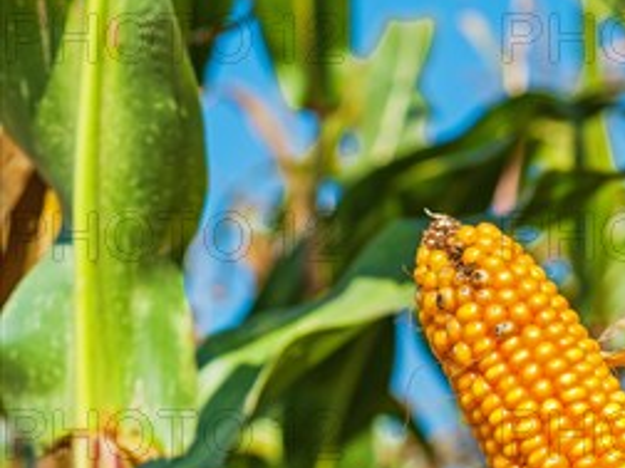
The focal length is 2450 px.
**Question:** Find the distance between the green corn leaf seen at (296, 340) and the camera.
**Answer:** approx. 1.006 m

